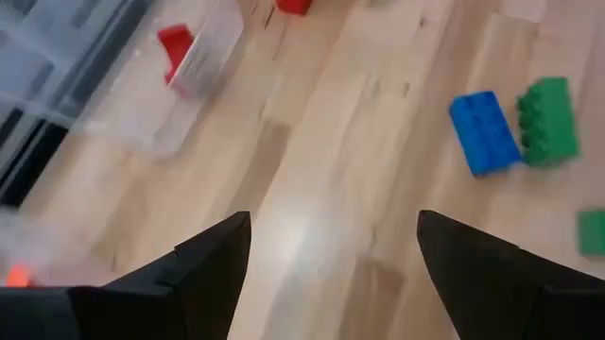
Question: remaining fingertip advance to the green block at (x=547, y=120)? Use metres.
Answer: 0.134

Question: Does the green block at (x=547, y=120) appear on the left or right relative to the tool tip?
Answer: right

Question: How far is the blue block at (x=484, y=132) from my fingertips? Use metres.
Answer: 0.195

